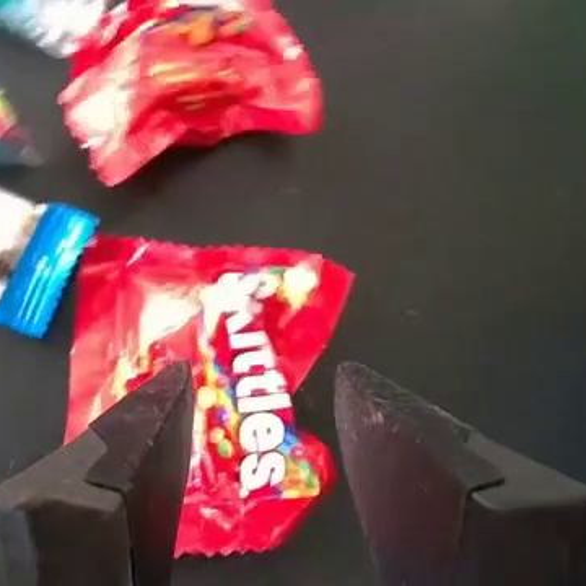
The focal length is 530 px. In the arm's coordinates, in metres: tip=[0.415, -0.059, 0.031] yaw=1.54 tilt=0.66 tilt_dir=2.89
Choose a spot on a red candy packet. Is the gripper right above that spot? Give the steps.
Red candy packet: at (230, 308)
Where the gripper would land: (247, 400)
Error right in the picture ≈ -0.004 m
Error up in the picture ≈ 0.023 m
Picture right, in the arm's axes = (cos(yaw), sin(yaw)) = (cos(1.54), sin(1.54)) = (0.031, 1.000)
Picture up, in the arm's axes = (-sin(yaw), cos(yaw)) = (-1.000, 0.031)
Move = error right × picture right + error up × picture up = -0.004 × (0.031, 1.000) + 0.023 × (-1.000, 0.031) = (-0.023, -0.003) m
Goal = tip + move = (0.415, -0.059) + (-0.023, -0.003) = (0.392, -0.062) m
Length of the move = √((-0.023)² + (-0.003)²) = 0.023 m
Lined up (within 0.02 m)? 0.023 ≥ 0.02, so no
